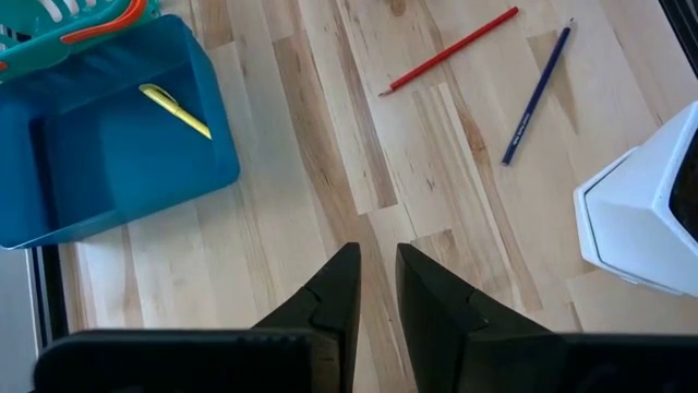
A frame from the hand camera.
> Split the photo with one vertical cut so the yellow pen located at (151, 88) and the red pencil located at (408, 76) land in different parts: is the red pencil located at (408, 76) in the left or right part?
right
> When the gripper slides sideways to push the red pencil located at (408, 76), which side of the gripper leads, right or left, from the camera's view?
right
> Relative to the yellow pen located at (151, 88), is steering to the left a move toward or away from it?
toward
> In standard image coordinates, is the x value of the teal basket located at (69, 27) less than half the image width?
yes
